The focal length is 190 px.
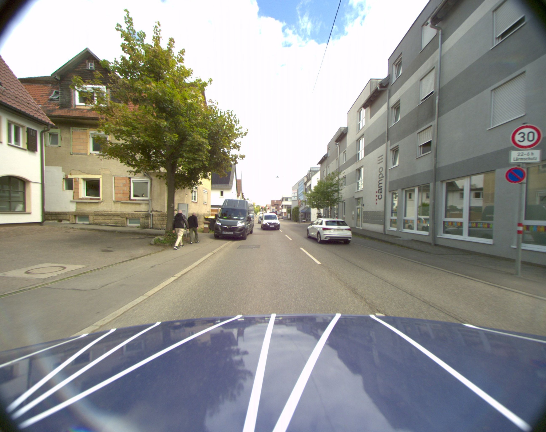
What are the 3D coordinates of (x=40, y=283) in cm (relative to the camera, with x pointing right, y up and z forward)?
(-542, -151, 445)

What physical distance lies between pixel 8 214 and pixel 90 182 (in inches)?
241

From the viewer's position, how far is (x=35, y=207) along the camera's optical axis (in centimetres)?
1037

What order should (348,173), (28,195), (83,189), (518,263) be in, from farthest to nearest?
(348,173), (83,189), (28,195), (518,263)

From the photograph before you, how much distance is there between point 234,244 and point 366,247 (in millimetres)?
7321

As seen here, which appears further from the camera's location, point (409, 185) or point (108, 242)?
point (409, 185)

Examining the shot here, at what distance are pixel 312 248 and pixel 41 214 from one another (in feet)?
49.2

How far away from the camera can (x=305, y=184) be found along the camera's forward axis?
5394 cm

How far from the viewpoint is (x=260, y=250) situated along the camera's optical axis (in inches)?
366

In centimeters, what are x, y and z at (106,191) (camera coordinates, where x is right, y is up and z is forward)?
(-1203, 195, 1378)

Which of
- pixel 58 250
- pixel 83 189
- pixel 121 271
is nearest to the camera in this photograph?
pixel 121 271

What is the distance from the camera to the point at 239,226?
39.3 feet

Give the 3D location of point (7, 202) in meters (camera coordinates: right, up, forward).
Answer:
(-14.10, 0.83, 10.14)

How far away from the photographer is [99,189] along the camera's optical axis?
15613 mm

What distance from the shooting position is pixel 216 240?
12.0 metres

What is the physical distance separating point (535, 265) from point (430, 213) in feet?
13.8

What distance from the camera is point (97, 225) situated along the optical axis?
13754 mm

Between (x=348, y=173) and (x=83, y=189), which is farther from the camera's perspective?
(x=348, y=173)

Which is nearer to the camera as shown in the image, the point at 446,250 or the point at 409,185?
the point at 446,250

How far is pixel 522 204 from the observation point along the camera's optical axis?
607 cm

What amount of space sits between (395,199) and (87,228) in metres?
21.0

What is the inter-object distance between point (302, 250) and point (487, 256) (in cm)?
672

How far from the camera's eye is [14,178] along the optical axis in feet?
30.9
